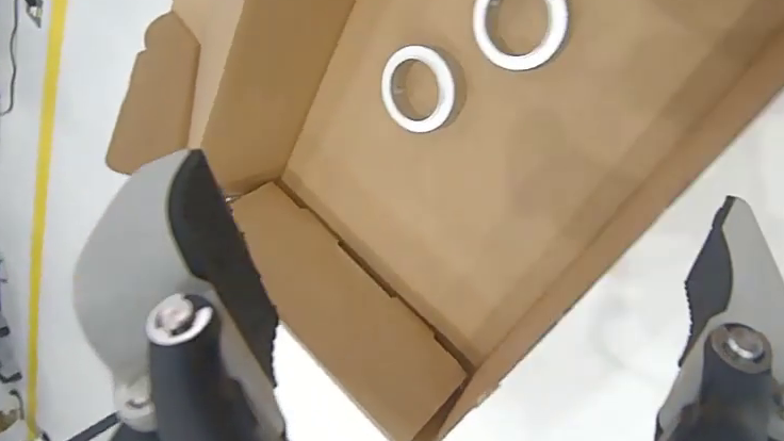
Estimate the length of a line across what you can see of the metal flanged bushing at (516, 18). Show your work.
True size: about 4.9 cm
Edge pixels: (473, 18), (569, 18)
Apparent size = 569 - 473 = 96 px
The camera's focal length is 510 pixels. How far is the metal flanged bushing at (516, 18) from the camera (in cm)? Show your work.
Distance from the camera = focal length * true size / apparent size = 510 * 4.9 / 96 = 26.0 cm
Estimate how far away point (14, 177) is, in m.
2.282
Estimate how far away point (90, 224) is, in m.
2.037
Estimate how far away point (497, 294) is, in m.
0.314
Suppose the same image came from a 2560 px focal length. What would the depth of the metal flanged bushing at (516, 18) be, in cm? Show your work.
Distance from the camera = focal length * true size / apparent size = 2560 * 4.9 / 96 = 130.7 cm
